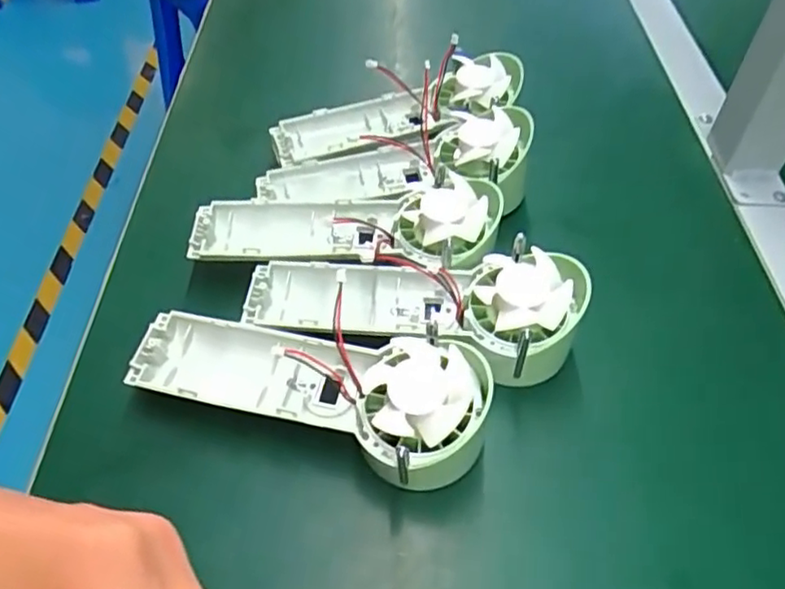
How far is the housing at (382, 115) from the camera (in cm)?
44.9
